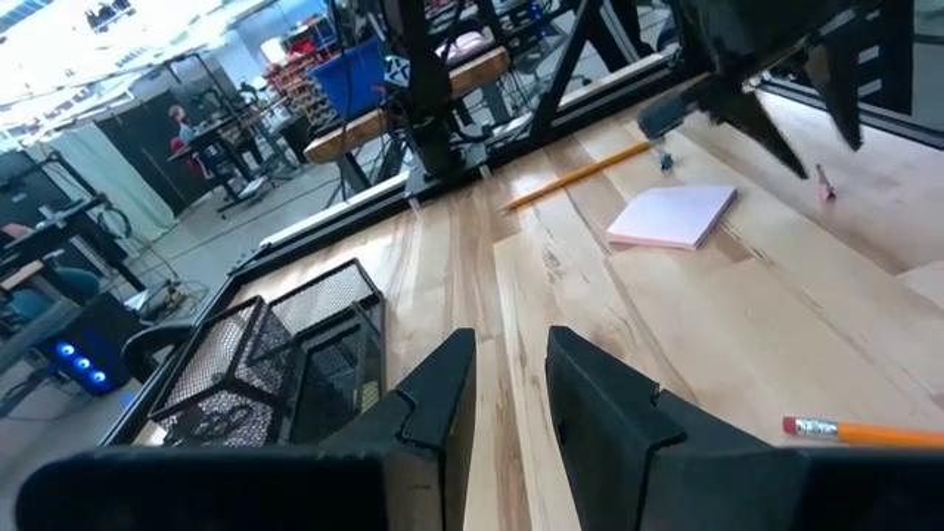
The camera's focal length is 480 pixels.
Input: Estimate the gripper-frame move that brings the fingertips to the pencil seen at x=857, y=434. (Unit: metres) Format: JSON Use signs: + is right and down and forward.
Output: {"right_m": 0.152, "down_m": 0.079, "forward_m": 0.069}
